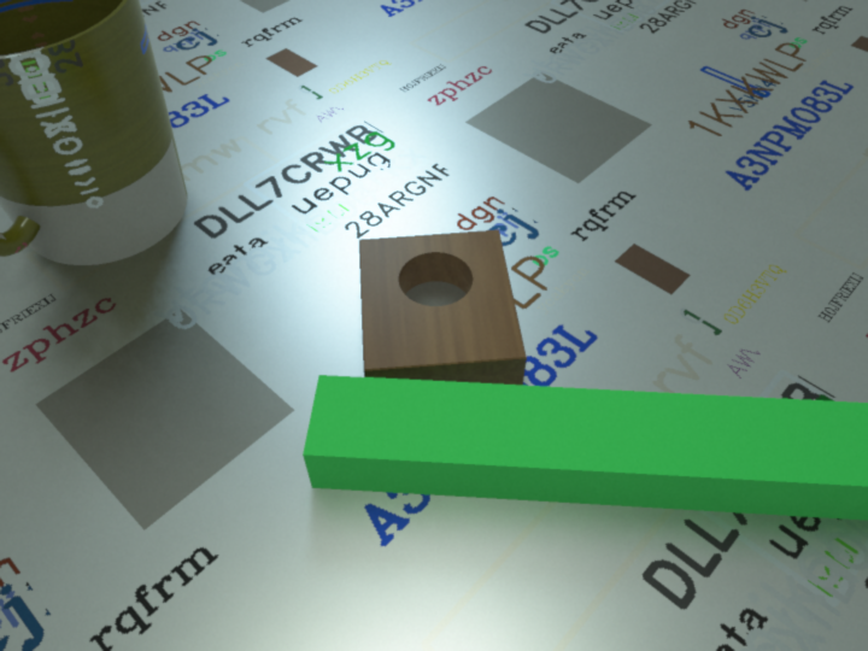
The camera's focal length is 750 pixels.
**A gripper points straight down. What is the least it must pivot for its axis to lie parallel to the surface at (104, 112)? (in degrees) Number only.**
3

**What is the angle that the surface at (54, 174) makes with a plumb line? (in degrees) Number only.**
4

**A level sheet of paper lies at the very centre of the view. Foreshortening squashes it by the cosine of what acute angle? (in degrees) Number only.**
40

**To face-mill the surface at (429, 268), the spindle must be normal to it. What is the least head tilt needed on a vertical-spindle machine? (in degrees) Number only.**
90

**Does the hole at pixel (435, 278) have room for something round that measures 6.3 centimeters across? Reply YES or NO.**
NO

